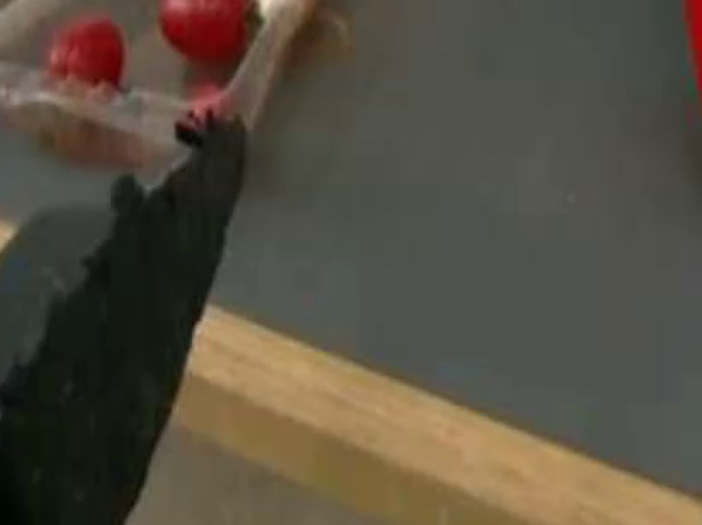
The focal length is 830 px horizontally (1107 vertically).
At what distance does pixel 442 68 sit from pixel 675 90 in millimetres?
94

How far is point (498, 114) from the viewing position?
1.021 ft

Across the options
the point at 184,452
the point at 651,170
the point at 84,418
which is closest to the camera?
the point at 84,418

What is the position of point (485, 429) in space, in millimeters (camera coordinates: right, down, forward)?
(37, 34, 229)

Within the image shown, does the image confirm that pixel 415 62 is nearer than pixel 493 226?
No

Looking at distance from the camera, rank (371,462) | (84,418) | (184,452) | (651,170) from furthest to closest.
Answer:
(184,452)
(651,170)
(371,462)
(84,418)

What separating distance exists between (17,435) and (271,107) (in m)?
0.248

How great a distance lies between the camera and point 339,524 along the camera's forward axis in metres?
1.167

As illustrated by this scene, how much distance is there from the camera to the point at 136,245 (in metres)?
0.099

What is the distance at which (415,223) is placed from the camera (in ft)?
0.912

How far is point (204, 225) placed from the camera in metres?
0.114

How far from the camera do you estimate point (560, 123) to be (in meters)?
0.306

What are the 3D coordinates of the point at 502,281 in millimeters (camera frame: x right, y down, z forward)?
(48, 5, 260)

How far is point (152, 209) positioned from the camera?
4.03 inches

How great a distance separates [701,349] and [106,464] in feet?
0.627

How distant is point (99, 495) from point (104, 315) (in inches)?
0.54

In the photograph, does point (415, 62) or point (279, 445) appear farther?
point (415, 62)

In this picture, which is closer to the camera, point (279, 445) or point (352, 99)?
point (279, 445)

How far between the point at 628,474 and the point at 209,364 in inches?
4.71

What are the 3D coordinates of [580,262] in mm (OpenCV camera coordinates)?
(74, 0, 261)

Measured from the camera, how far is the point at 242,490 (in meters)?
1.208

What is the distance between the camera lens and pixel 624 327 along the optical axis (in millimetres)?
244

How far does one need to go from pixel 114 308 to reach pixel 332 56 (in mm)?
252
